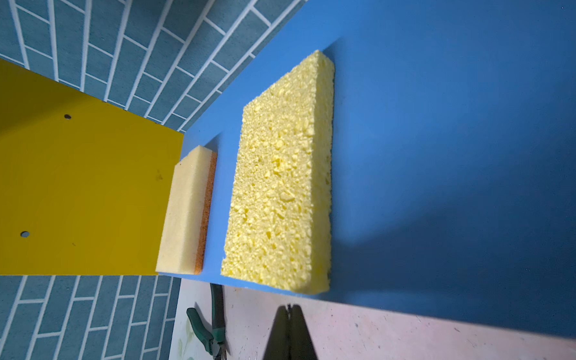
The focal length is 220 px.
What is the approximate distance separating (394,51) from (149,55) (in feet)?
1.465

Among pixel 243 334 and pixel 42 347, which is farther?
pixel 42 347

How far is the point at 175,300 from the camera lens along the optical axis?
0.619 metres

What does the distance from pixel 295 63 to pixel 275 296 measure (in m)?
0.288

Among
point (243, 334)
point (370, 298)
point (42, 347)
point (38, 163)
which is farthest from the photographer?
point (42, 347)

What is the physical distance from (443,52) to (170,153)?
1.123ft

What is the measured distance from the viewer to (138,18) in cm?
34.1

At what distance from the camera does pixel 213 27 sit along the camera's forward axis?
0.348m

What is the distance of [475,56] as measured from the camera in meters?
0.082

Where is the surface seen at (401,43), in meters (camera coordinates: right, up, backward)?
(0.053, 0.059, -0.105)

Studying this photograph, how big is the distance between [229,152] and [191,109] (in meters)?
0.398

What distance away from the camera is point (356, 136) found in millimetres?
110

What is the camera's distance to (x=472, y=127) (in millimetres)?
76

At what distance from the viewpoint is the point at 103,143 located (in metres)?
0.277

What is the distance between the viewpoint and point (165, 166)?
323 mm

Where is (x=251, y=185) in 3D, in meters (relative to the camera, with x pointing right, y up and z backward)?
(-0.023, -0.004, -0.142)

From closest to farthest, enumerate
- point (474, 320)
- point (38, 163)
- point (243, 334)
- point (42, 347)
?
point (474, 320), point (38, 163), point (243, 334), point (42, 347)

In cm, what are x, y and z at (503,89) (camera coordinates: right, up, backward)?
(7.0, 2.8, -7.3)

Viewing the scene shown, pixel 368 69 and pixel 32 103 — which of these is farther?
pixel 32 103

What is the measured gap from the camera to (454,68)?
8.6cm

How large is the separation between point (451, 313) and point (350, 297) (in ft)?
0.118

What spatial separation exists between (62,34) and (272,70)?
42.4cm

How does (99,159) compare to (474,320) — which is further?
(99,159)
